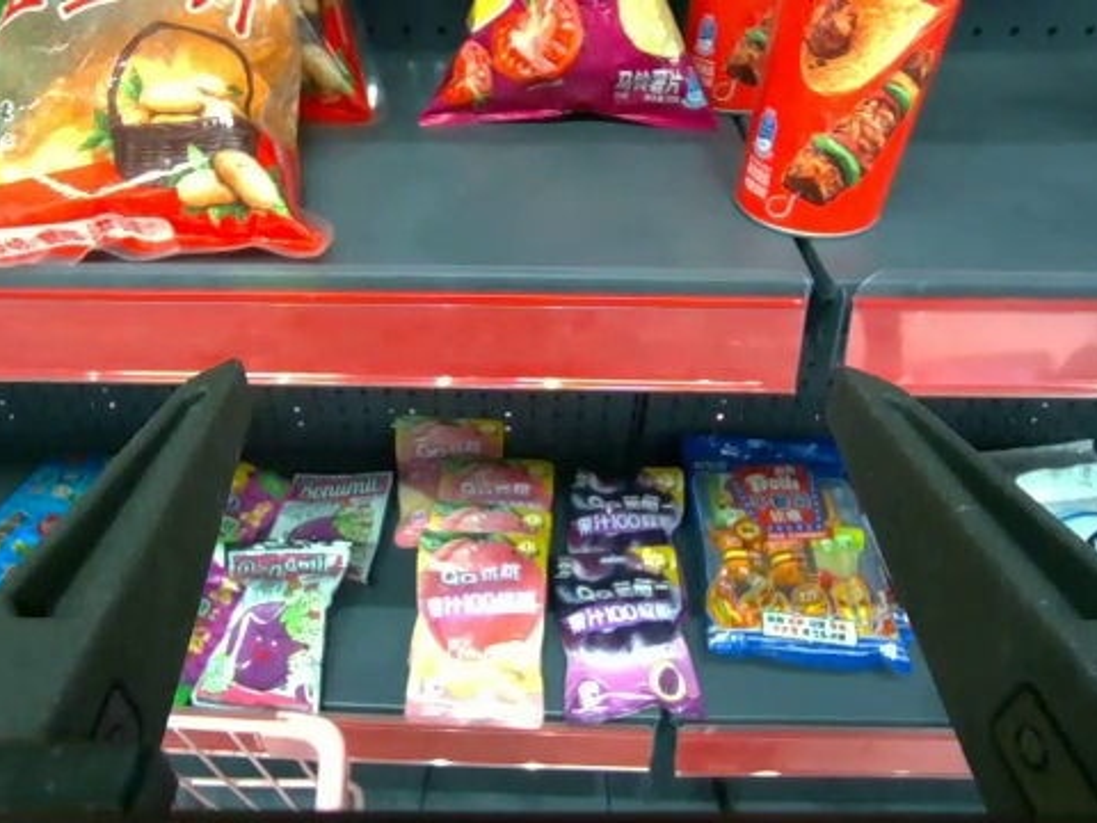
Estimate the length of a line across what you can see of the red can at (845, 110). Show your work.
Physical size ≈ 6.1 cm
Edge pixels: (763, 94), (913, 125)
Size in the image = √((913 - 763)² + (125 - 94)²) = 153 px
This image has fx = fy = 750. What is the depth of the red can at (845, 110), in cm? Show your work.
Distance = focal length · physical size / size in the image = 750 · 6.1 / 153 = 29.9 cm
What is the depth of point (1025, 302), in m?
0.29
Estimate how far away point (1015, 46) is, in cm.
50.2
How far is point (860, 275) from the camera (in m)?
0.31
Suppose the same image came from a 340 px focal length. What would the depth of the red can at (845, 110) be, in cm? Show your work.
Distance = focal length · physical size / size in the image = 340 · 6.1 / 153 = 13.6 cm
